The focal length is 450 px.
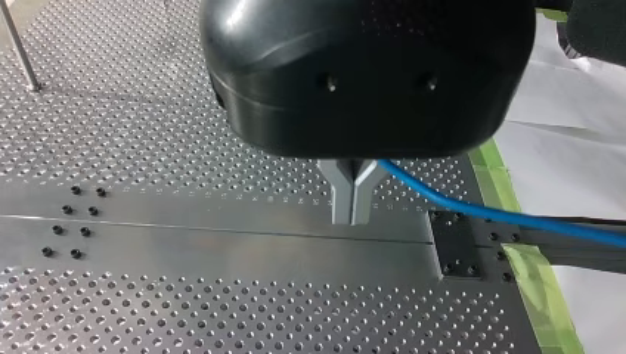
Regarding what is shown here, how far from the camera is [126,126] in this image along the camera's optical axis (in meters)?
0.641

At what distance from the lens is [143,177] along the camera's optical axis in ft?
1.908

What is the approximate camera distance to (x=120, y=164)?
0.593 m

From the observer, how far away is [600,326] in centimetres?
51.7

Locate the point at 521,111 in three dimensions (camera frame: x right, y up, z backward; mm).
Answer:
(356, 139, -787)

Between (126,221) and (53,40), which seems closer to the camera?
(126,221)

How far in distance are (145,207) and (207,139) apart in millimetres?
141

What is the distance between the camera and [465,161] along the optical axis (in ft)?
2.226

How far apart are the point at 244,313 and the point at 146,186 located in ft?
0.714

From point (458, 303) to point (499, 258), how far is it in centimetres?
9.1

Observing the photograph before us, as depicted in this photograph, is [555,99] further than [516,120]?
Yes

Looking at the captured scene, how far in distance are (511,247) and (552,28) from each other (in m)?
0.704

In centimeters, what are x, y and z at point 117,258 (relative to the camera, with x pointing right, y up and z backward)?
(-22.3, -7.6, -50.1)

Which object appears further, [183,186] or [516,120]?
[516,120]

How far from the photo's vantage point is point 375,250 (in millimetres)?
550

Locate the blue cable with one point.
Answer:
[474, 211]

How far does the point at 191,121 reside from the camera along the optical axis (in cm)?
66.3

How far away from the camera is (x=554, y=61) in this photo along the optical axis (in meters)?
0.963
